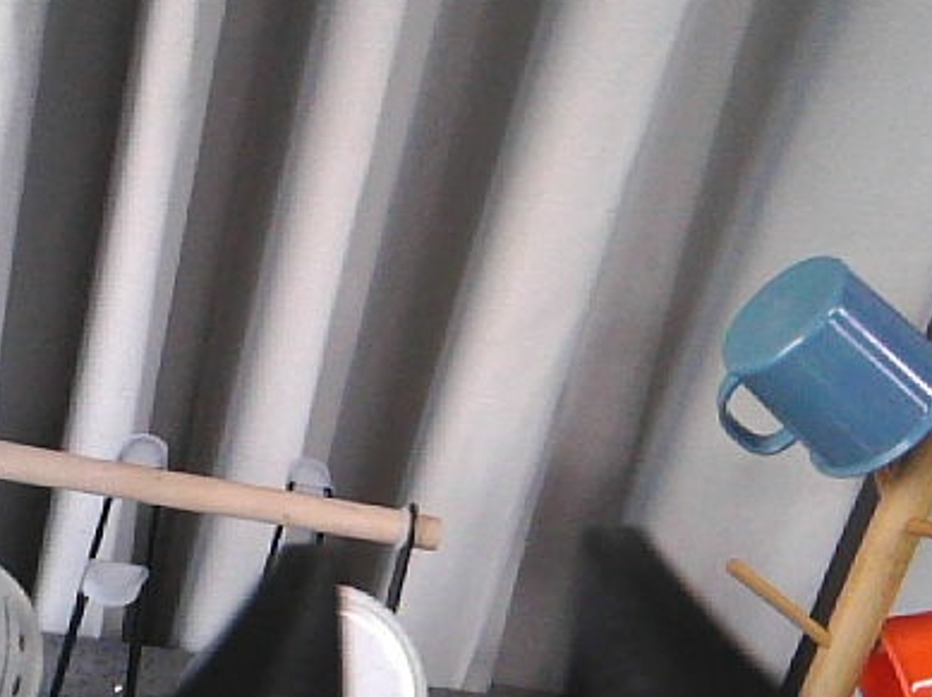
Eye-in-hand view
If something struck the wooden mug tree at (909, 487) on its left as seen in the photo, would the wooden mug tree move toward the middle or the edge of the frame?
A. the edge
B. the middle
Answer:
A. the edge
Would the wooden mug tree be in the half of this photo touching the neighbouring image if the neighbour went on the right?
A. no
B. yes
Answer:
B. yes
